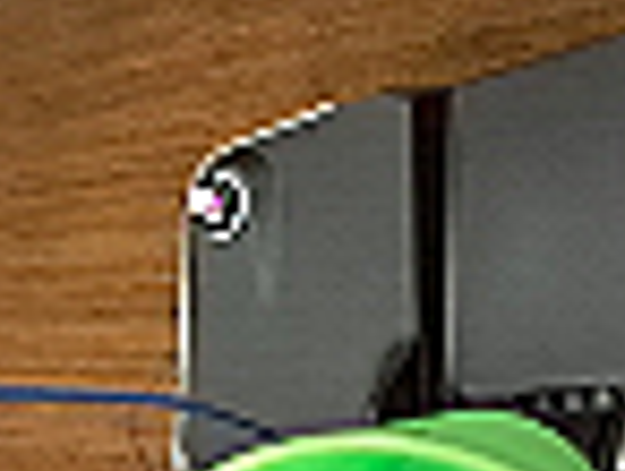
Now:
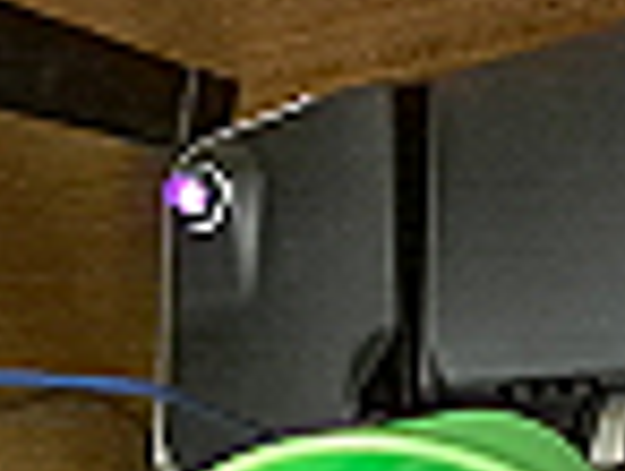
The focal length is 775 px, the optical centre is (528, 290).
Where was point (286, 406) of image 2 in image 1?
[305, 413]
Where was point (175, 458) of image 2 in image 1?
[192, 461]
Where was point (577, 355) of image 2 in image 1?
[599, 364]
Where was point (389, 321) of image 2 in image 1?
[408, 328]
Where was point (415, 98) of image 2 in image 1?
[433, 107]
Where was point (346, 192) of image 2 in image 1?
[366, 199]
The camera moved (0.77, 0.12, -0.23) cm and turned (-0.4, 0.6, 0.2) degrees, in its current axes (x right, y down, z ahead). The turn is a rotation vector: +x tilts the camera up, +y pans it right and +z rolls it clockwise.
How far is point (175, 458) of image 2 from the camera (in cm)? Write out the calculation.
Match in image 1: (192, 461)
Lens distortion: small
With the camera's turn undone = (192, 461) rotated by (0.4, -0.6, -0.2) degrees = (183, 457)
Disparity in x = 183 − 175 = 8 px, too small to triangulate
Depth by eye ≈ 59.4 cm
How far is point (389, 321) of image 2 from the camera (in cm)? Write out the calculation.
Match in image 1: (408, 328)
Lens distortion: small
With the camera's turn undone = (408, 328) rotated by (0.4, -0.6, -0.2) degrees = (400, 323)
Disparity in x = 400 − 389 = 11 px
Pixels from centre = 400 − 528 = -128 px
Depth = (focal length × move right − pixels from centre × move ahead) / disparity = (775 × 0.77 − (-128) × (-0.23)) / 11 = (596.75 − 29.44) / 11 = 567.31 / 11 = 51.6 cm
